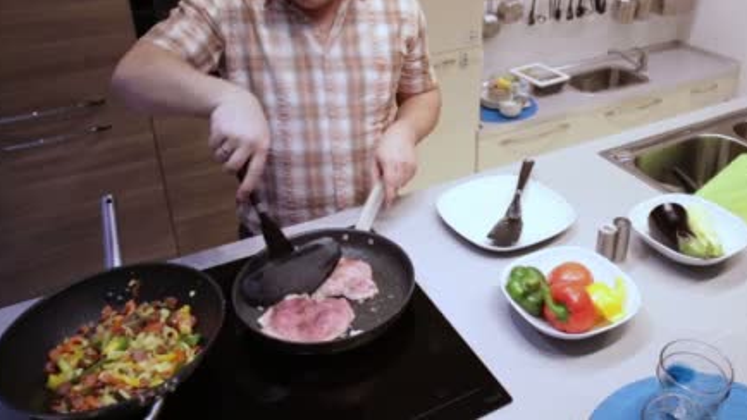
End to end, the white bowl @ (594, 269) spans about 213 mm.
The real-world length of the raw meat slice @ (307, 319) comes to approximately 127 mm.
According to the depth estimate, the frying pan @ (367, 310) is 1013 mm from the camera.
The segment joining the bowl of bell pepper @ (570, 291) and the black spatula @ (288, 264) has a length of 402 mm.
